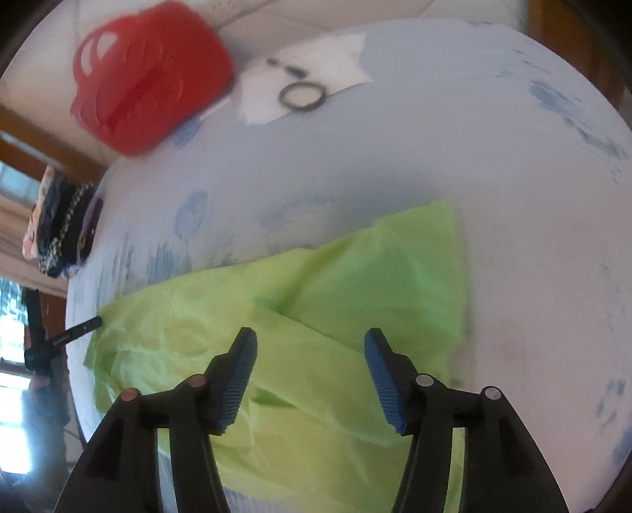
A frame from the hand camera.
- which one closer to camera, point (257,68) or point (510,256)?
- Point (510,256) is in front.
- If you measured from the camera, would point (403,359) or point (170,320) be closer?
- Point (403,359), I think.
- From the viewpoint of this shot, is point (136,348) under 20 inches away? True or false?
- true
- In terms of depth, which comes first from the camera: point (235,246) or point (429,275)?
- Point (429,275) is closer to the camera.
